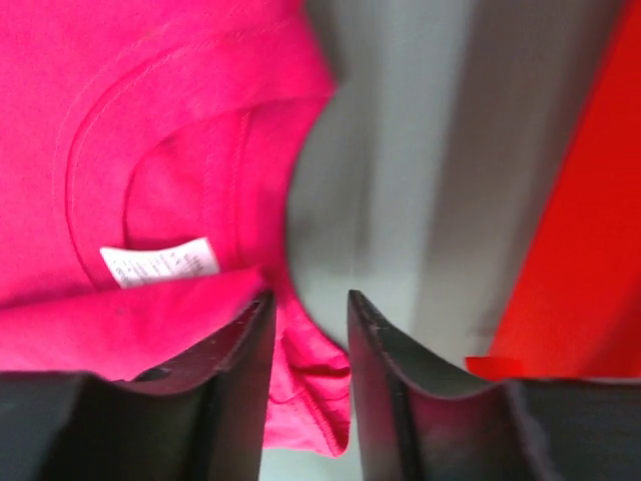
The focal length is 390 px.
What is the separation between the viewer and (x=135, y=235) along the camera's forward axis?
0.487 feet

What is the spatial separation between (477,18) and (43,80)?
12.1cm

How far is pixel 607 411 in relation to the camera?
0.107 feet

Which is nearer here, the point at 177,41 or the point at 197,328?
the point at 177,41

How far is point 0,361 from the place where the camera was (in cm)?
17.5

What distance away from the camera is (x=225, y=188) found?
0.133 meters

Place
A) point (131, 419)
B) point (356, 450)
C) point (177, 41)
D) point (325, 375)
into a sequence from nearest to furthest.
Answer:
1. point (131, 419)
2. point (177, 41)
3. point (325, 375)
4. point (356, 450)

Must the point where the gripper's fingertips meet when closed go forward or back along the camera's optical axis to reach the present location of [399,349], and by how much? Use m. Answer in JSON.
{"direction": "back", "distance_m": 0.059}

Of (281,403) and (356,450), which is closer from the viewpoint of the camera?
(281,403)

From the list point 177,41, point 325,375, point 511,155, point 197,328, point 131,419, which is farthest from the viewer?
point 325,375

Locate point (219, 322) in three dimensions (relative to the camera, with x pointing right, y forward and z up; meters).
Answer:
(-0.038, 0.147, -0.029)

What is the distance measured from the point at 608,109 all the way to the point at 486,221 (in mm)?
50

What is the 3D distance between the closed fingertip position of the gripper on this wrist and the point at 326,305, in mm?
23

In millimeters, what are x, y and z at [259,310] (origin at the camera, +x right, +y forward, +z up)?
(-18, 117, -20)

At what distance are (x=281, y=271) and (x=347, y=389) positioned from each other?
8.2cm

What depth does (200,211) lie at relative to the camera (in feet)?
0.455

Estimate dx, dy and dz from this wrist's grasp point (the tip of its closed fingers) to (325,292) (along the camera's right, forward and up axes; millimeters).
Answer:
(6, 16, 0)

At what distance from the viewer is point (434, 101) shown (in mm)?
113

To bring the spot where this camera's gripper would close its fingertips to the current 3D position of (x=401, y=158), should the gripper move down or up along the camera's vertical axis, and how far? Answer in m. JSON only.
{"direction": "up", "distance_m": 0.047}

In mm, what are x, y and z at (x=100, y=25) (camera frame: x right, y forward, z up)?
(-58, 102, 57)

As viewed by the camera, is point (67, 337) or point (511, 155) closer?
point (511, 155)

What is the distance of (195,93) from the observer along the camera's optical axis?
0.109 metres

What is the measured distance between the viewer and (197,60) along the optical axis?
10.3 cm

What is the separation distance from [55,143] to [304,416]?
0.526 ft

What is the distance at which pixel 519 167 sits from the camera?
4.95 inches

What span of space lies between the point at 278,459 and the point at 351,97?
25.6 cm
